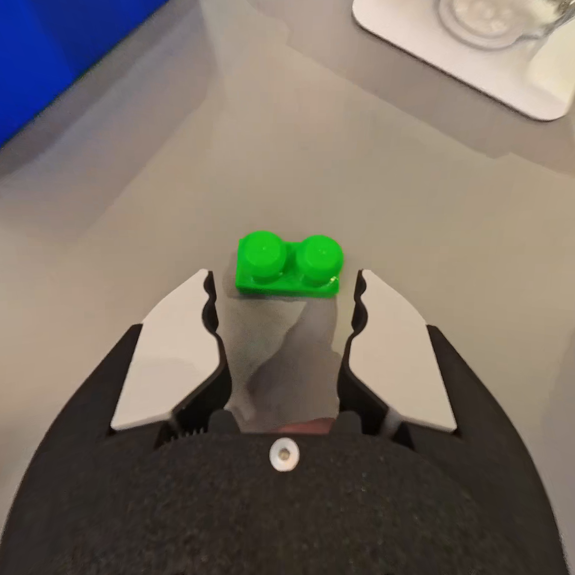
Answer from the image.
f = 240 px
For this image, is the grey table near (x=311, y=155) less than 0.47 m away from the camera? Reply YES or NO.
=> YES
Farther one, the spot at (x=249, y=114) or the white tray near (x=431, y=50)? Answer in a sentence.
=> Comparing how far the spot at (x=249, y=114) and the white tray near (x=431, y=50) are from the camera, the farther is the white tray near (x=431, y=50).
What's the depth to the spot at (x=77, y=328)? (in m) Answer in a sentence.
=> The z-distance from the camera to the spot at (x=77, y=328) is 0.147 m.
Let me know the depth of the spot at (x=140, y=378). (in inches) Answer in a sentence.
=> The camera is separated from the spot at (x=140, y=378) by 2.7 in.
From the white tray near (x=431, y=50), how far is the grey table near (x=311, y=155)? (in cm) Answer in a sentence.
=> The 3D distance between the white tray near (x=431, y=50) and the grey table near (x=311, y=155) comes to 17.2 cm.
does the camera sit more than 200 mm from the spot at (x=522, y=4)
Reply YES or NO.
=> YES
